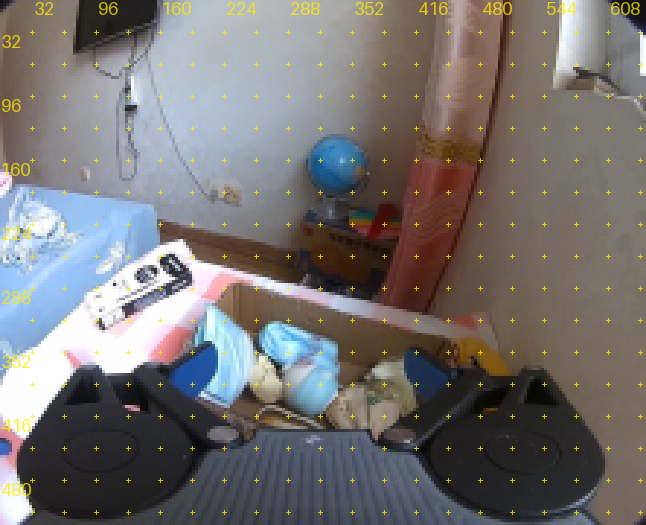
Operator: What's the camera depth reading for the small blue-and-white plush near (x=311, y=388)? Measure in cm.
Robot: 24.5 centimetres
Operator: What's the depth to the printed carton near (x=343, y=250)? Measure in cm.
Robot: 100.9 centimetres
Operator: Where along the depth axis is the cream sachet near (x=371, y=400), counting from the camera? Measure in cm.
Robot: 23.8 centimetres
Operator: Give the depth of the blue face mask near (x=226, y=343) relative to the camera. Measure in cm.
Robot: 23.7 centimetres
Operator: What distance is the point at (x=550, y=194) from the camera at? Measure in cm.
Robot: 29.1 centimetres
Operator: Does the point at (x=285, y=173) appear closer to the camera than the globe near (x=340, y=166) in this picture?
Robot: no
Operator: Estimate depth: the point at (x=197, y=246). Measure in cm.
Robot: 143.7 centimetres
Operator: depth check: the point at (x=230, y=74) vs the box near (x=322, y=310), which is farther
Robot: the point at (x=230, y=74)
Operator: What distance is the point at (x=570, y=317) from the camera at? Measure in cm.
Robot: 21.7 centimetres
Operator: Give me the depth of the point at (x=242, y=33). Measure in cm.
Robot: 86.4 centimetres
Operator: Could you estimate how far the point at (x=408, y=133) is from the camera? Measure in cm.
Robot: 95.5 centimetres
